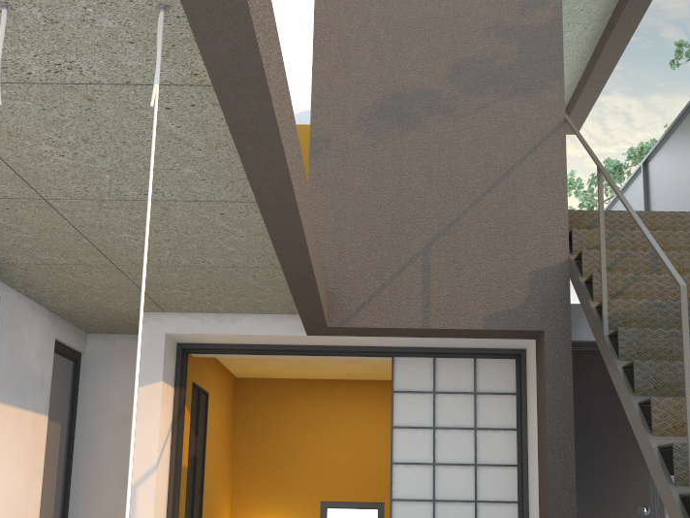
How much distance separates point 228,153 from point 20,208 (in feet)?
4.02

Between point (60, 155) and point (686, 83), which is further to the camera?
point (686, 83)

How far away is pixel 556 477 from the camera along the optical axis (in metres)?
5.27

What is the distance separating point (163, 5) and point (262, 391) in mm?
6945

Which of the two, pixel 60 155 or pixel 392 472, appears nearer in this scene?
pixel 60 155

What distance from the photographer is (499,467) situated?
19.9ft

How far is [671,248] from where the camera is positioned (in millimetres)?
5678

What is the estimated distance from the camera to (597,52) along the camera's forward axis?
8.30m

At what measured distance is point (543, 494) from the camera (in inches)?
212

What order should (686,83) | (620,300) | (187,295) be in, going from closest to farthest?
(620,300) → (187,295) → (686,83)

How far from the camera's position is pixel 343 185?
5.85 m

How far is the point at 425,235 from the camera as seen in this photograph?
18.8 feet

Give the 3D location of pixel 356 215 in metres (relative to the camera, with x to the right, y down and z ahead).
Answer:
(0.08, -0.29, 5.79)

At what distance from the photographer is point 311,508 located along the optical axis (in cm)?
860

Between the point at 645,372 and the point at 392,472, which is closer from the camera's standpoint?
the point at 645,372

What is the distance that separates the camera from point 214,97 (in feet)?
9.29

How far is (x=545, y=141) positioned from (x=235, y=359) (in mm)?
3531

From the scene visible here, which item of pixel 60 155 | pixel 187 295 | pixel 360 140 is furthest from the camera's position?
pixel 360 140

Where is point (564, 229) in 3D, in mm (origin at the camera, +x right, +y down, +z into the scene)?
(1465, -195, 5722)

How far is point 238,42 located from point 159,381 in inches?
157

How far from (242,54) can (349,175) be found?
11.8ft

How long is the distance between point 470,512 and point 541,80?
3.07 m

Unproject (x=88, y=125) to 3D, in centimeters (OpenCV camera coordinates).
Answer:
(-90, -46, 307)
